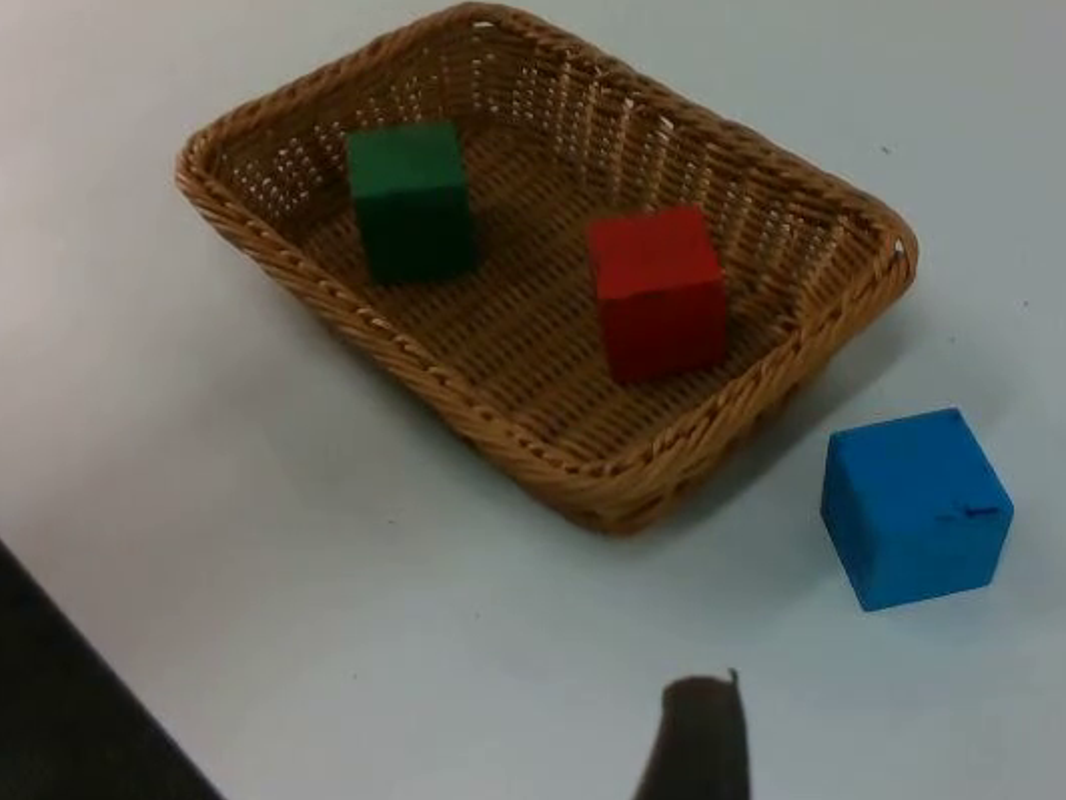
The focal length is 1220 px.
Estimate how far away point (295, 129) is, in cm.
57.5
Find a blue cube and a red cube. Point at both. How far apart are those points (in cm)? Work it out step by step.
Blue cube: pixel (916, 506), depth ≈ 41.7 cm
Red cube: pixel (658, 275), depth ≈ 48.2 cm
Difference in the image plane ≈ 12.3 cm
Depth difference = 48.2 − 41.7 = 6.5 cm
Straight-line distance = √(difference in the image plane² + depth difference²) = √(12.3² + 6.5²) = 13.9 cm
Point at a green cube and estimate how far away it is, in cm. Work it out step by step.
Position in the image: (409, 185)
Edges: (399, 128), (424, 280)
Size in the image = √((424 − 399)² + (280 − 128)²) = 154 px
True size ≈ 6.9 cm
Distance = focal length × true size / size in the image = 1220 × 6.9 / 154 = 54.7 cm
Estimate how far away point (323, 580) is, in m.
0.466
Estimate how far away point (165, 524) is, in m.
0.486
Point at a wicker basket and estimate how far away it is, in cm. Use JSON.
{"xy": [574, 139], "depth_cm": 60.3}
